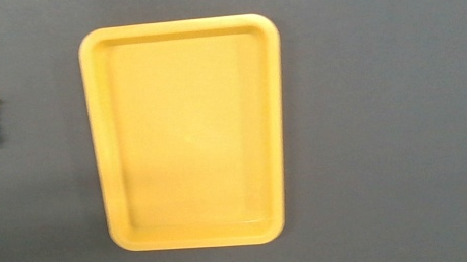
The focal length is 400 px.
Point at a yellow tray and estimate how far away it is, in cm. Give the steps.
Location: (182, 93)
Edge pixels: (177, 21), (193, 246)
Size in the image = √((193 − 177)² + (246 − 21)²) = 226 px
True size ≈ 33.3 cm
Distance from the camera = focal length × true size / size in the image = 400 × 33.3 / 226 = 58.9 cm
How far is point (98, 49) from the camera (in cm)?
53.7
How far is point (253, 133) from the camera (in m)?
0.580
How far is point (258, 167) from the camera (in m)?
0.596
